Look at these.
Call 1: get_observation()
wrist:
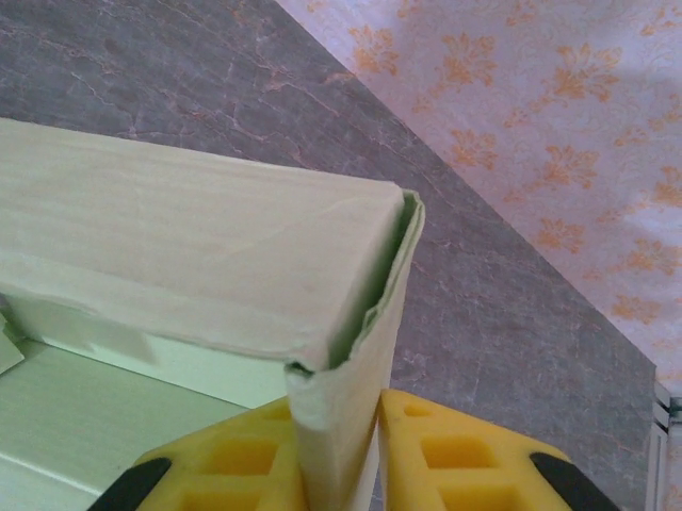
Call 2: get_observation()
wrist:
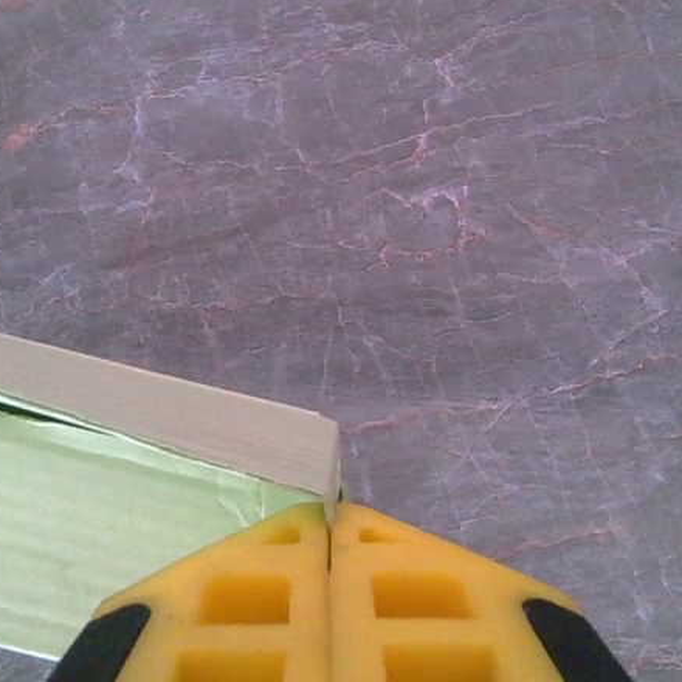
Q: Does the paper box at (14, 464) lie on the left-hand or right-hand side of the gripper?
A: Left.
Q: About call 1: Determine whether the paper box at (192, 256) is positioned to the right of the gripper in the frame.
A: No.
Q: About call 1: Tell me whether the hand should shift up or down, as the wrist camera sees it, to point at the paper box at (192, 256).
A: Up.
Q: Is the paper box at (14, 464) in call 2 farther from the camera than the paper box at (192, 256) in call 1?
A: Yes.
